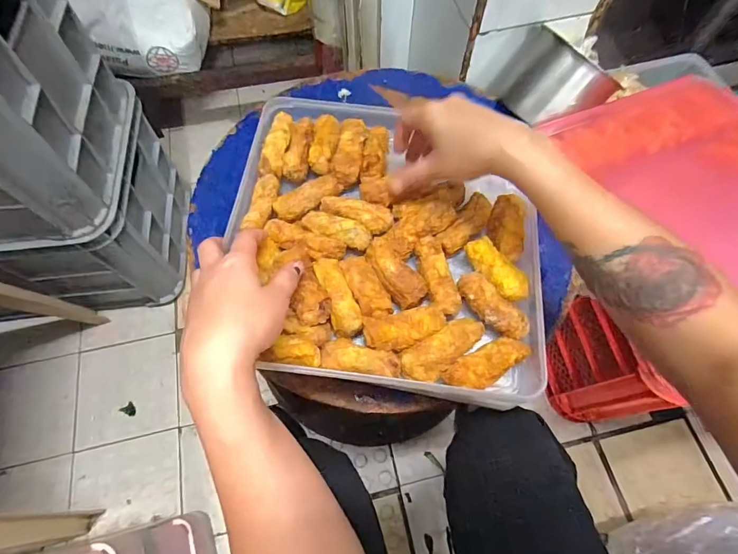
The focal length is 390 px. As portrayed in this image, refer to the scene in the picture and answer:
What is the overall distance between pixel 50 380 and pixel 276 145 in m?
0.79

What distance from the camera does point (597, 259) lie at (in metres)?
0.29

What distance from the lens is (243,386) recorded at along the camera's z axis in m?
0.25

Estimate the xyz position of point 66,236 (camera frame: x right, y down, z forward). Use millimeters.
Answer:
(-476, -64, 618)

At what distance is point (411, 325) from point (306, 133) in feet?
0.81

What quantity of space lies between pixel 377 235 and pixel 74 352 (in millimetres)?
811

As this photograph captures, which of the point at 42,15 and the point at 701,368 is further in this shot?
the point at 42,15

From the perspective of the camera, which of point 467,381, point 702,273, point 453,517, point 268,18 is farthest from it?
point 268,18

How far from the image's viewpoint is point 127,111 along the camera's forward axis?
0.72 m

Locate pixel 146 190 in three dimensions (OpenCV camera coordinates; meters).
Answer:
(-0.446, -0.174, 0.789)

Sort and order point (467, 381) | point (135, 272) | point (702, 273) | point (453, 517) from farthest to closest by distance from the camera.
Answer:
1. point (135, 272)
2. point (453, 517)
3. point (467, 381)
4. point (702, 273)

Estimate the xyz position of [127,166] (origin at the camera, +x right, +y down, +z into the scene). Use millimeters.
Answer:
(-429, -197, 698)

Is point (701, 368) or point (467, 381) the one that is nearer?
point (701, 368)

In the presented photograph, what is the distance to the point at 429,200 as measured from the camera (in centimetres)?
40.2

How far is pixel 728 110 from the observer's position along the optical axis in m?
0.50

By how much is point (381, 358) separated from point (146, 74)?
96.5cm

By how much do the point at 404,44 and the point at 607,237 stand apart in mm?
631

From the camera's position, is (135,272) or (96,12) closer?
(135,272)

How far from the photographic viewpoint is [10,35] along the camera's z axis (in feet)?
1.55

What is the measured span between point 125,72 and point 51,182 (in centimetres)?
50.5

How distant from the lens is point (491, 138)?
32.0 cm

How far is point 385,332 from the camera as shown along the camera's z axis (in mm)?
349

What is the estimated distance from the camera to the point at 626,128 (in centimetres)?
50.5
